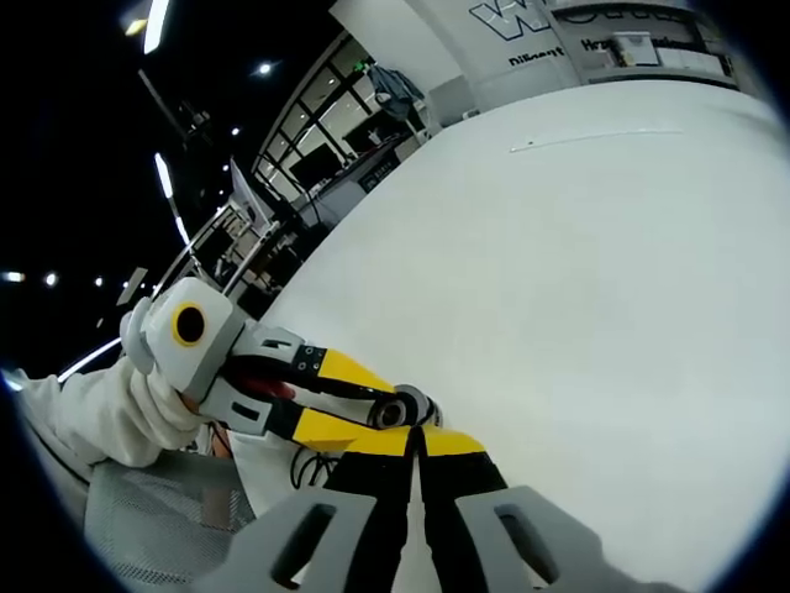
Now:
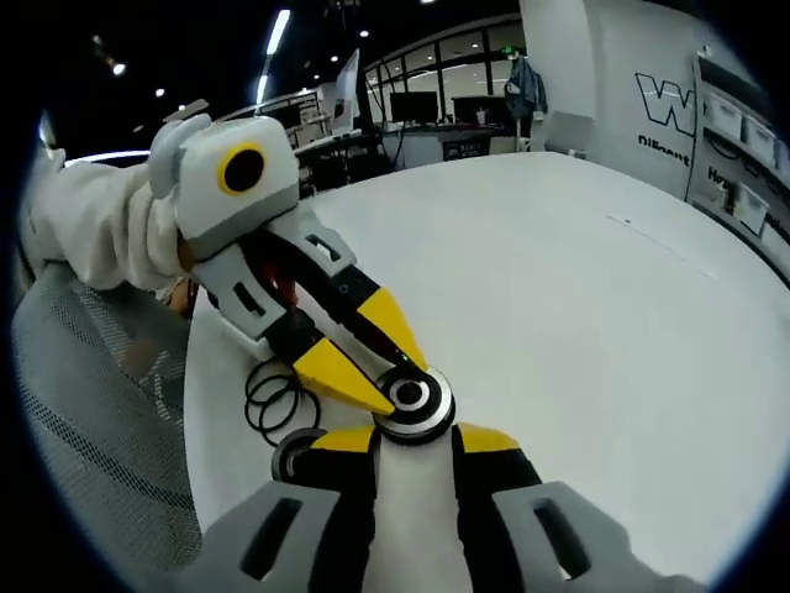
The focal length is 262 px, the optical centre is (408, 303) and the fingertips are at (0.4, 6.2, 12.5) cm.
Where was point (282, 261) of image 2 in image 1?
[256, 371]
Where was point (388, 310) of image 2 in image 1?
[341, 362]
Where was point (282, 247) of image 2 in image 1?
[250, 361]
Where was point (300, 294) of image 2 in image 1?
[291, 388]
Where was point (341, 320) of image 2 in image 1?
[319, 389]
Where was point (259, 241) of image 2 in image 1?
[233, 366]
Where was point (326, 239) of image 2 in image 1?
[276, 337]
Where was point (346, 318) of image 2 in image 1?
[319, 386]
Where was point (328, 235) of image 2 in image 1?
[276, 333]
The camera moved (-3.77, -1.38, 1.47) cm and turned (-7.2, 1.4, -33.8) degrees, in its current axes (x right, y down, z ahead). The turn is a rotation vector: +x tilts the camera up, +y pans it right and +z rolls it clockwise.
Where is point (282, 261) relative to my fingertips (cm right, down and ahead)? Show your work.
In image 1: (256, 371)
Lens distortion: too large to triangulate
Depth ≈ 14.6 cm
Right of the camera ≈ -7.8 cm
Down from the camera ≈ -2.6 cm
Offset = (right, down, depth) - fingertips = (-7.8, -2.6, 14.6) - (0.4, 6.2, 12.5) = (-8.2, -8.8, 2.1) cm
Between the fingers? no
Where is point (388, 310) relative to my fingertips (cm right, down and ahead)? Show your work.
In image 1: (341, 362)
Lens distortion: small
Without the rotation = (341, 362) rotated by (7.2, -1.4, 33.8) degrees = (323, 282)
Disparity in x = 323 - 388 = -65 px
Pixels from centre = 323 - 408 = -85 px
Depth = (focal length × move right - pixels from centre × move ahead) / disparity = (262 × (-3.77) - (-85) × 1.47) / (-65) = (-987.74 - (-124.95)) / (-65) = -862.79 / (-65) = 13.3 cm
Right of the camera = (x - centre x) × depth / focal length = (388 - 408) × 13.3 / 262 = -1.0 cm
Down from the camera = (y - centre y) × depth / focal length = (310 - 303) × 13.3 / 262 = 0.4 cm
Offset = (right, down, depth) - fingertips = (-1.0, 0.4, 13.3) - (0.4, 6.2, 12.5) = (-1.4, -5.8, 0.8) cm
Between the fingers? no
